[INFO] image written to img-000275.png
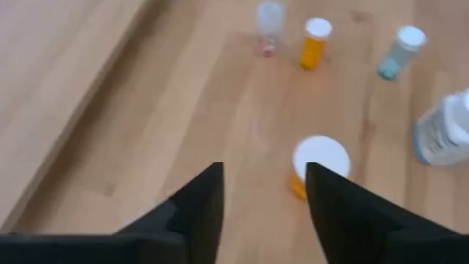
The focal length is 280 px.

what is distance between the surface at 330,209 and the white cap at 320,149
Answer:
approx. 15.3 centimeters
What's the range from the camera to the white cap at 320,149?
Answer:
approx. 22.9 centimeters
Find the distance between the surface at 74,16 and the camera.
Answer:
approx. 33.6 centimeters
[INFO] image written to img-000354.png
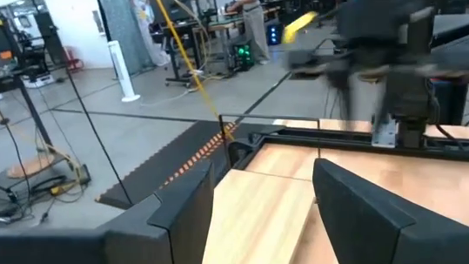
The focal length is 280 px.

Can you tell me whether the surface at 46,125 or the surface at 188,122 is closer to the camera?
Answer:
the surface at 188,122
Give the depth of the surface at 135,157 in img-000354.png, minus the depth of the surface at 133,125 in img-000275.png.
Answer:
234.8 centimeters
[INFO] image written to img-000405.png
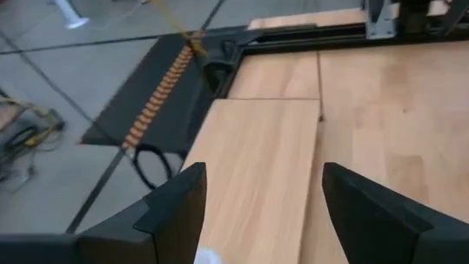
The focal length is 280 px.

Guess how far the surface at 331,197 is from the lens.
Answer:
approx. 9.7 centimeters
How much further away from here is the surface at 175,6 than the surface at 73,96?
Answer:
approx. 79.2 centimeters
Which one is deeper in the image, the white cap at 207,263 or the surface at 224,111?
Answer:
the surface at 224,111
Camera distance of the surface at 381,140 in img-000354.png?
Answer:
approx. 68.3 centimeters
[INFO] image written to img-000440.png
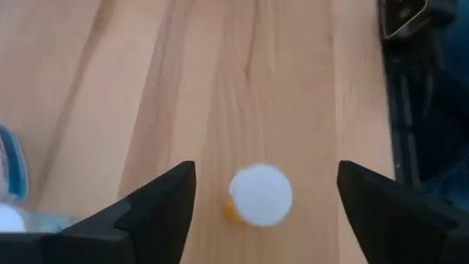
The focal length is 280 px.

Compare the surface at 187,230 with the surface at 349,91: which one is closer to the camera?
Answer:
the surface at 187,230
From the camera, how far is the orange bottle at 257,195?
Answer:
approx. 11.8 centimeters
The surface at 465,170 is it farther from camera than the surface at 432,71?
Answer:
yep
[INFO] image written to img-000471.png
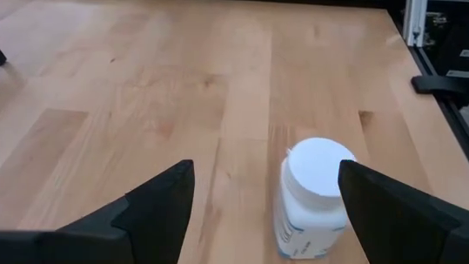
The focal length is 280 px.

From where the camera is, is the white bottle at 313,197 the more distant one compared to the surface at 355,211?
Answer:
yep
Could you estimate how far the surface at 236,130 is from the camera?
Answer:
approx. 27.8 centimeters
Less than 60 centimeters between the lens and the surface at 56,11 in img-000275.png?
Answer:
yep
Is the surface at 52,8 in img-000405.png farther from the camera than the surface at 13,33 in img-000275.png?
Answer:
yep
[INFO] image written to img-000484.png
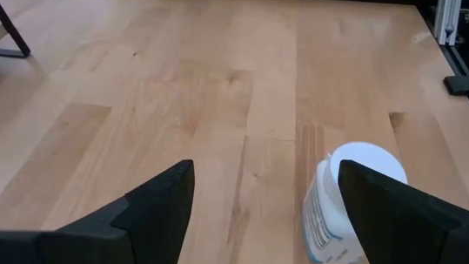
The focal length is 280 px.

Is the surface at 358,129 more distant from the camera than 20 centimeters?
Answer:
yep
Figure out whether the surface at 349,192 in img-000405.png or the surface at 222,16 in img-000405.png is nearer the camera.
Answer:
the surface at 349,192 in img-000405.png
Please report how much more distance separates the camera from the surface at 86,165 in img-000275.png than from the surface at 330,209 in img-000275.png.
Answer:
approx. 21.9 centimeters
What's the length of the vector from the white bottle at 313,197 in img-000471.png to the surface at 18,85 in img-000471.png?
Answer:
approx. 35.1 centimeters
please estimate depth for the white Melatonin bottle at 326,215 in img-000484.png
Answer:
approx. 15.4 centimeters
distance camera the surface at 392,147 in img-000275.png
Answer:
approx. 29.4 centimeters
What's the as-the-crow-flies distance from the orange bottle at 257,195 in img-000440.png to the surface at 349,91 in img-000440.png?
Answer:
approx. 13.8 centimeters
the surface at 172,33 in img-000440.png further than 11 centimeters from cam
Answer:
yep
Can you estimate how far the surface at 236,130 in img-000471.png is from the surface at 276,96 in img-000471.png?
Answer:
approx. 6.6 centimeters
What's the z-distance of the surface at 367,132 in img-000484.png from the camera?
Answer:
approx. 26.6 centimeters
